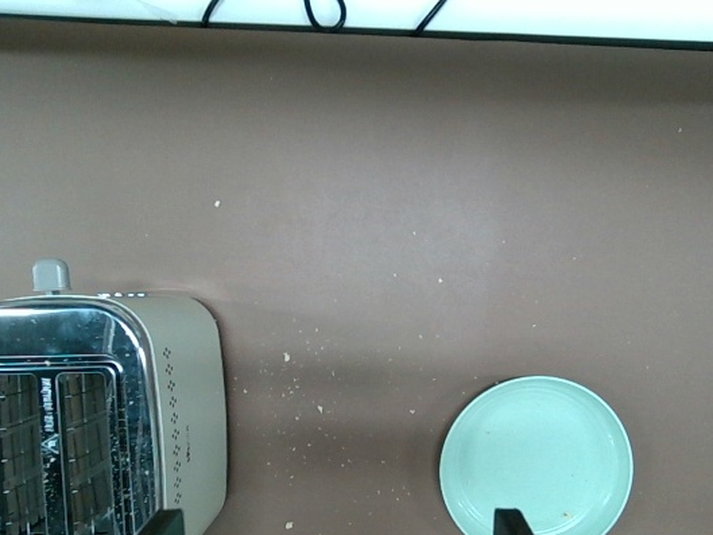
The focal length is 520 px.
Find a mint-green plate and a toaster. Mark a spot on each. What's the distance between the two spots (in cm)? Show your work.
Mint-green plate: pixel (538, 445), depth ~ 55.1 cm
Toaster: pixel (89, 398), depth ~ 41.0 cm
Offset across the image ~ 40.5 cm
Depth offset = 55.1 - 41.0 = 14.1 cm
Distance = sqrt(offset across the image**2 + depth offset**2) = sqrt(40.5**2 + 14.1**2) = 42.9 cm
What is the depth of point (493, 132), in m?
0.538
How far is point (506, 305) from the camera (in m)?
0.549
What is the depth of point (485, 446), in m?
0.553
